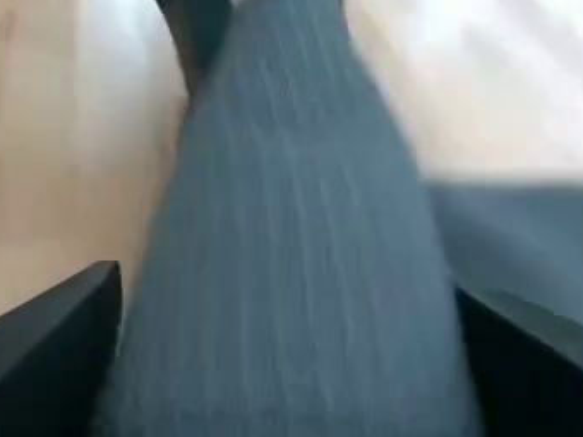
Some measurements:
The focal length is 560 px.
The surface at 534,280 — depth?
18.1 centimeters
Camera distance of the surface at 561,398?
7.7 centimeters
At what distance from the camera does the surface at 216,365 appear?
7.3 centimeters
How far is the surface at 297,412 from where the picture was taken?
7.0 centimeters
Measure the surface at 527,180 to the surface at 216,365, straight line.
17.5 centimeters
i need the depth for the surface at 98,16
21.1 centimeters
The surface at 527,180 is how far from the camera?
21.6 centimeters
